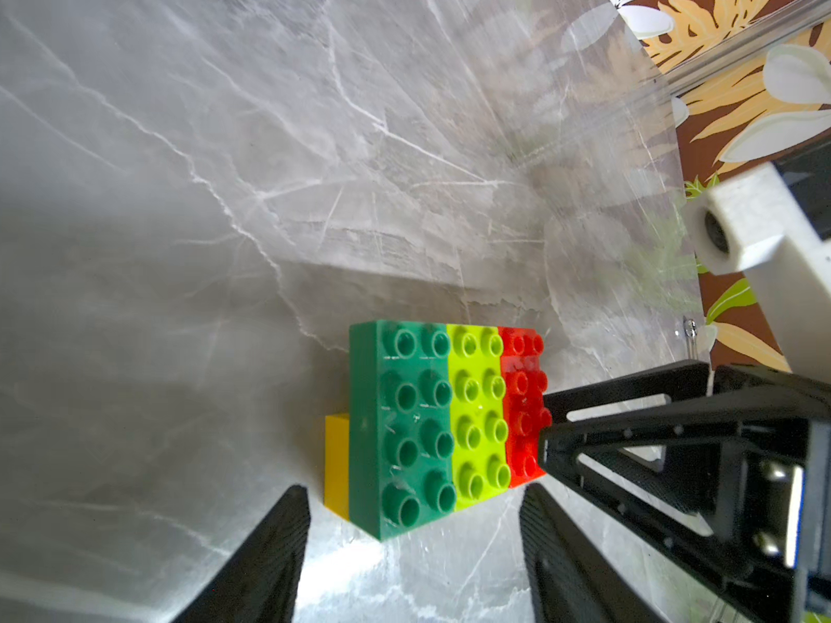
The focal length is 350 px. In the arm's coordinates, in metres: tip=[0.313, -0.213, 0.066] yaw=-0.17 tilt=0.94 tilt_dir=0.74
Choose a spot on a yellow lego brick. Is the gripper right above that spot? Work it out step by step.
Yellow lego brick: pixel (335, 431)
Spot straight below the gripper: (380, 493)
Gap right in the picture ≈ -0.001 m
Gap up in the picture ≈ 0.015 m
Picture right, in the arm's axes = (cos(yaw), sin(yaw)) = (cos(-0.17), sin(-0.17)) = (0.986, -0.169)
Picture up, in the arm's axes = (-sin(yaw), cos(yaw)) = (0.169, 0.986)
Move = gap right · picture right + gap up · picture up = -0.001 · (0.986, -0.169) + 0.015 · (0.169, 0.986) = (0.002, 0.015) m
Goal = tip + move = (0.313, -0.213) + (0.002, 0.015) = (0.315, -0.198) m
Length of the move = √(0.002² + 0.015²) = 0.015 m
Lined up (within 0.02 m)? 0.015 < 0.02, so yes
